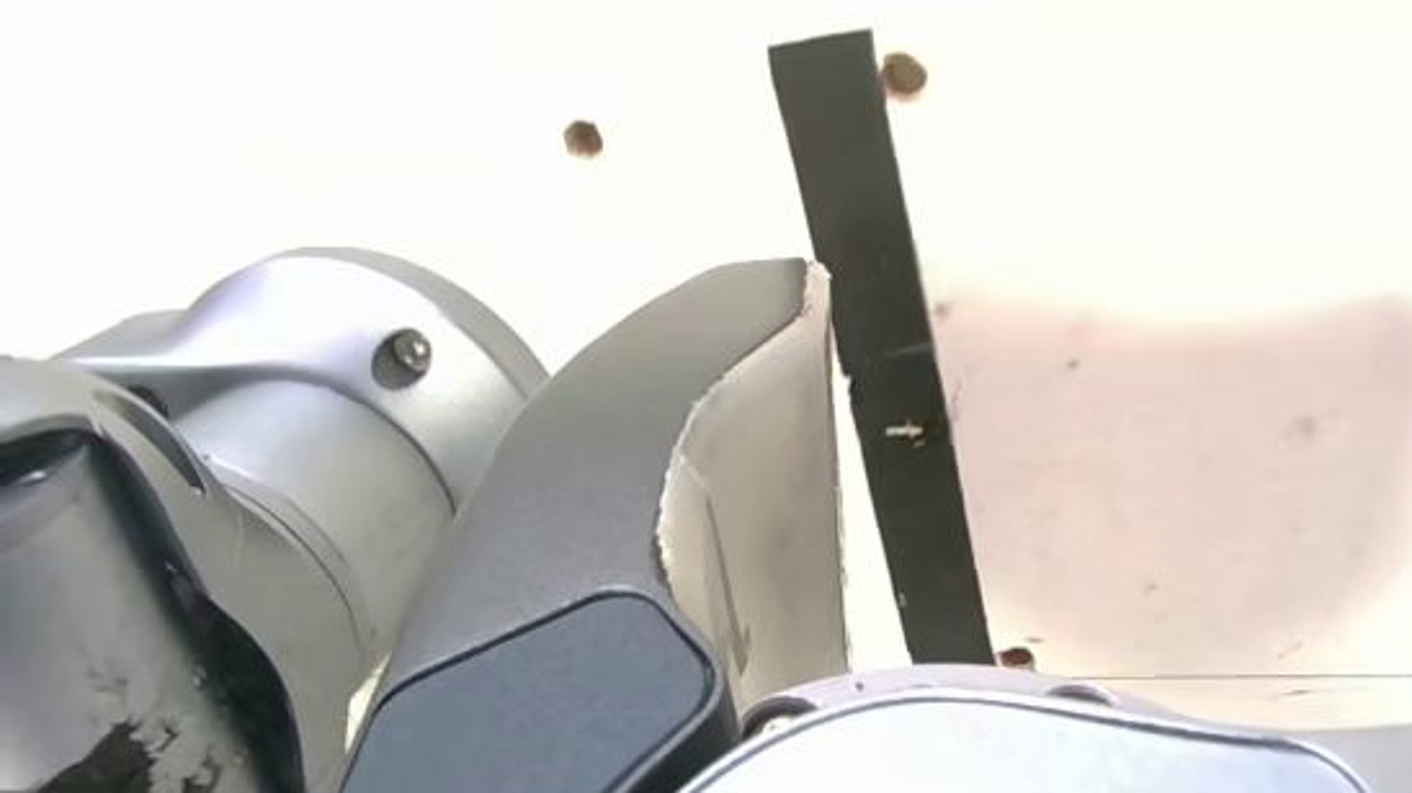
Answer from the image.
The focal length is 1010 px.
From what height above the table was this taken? 18.2 cm
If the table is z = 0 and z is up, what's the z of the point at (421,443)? 2.3 cm
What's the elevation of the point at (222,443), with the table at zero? 4.6 cm
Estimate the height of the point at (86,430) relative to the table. 8.5 cm
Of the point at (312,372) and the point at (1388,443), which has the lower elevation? The point at (1388,443)
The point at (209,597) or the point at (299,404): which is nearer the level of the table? The point at (299,404)
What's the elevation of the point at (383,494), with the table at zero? 3.7 cm
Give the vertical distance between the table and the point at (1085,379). 0.0 cm
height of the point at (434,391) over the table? 1.8 cm
